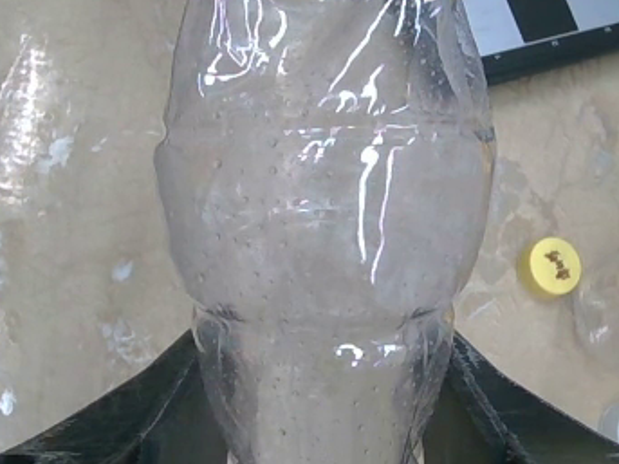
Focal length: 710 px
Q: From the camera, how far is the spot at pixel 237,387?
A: 9.8 centimeters
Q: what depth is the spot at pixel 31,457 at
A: 7.7 centimeters
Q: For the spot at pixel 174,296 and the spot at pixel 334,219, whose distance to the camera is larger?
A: the spot at pixel 174,296
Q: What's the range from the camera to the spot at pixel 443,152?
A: 9.5 centimeters
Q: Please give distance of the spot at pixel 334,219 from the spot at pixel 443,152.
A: 1.8 centimeters
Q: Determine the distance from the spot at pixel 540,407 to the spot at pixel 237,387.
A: 4.1 centimeters
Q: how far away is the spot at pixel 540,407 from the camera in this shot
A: 9.3 centimeters
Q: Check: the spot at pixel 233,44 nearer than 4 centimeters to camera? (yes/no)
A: no
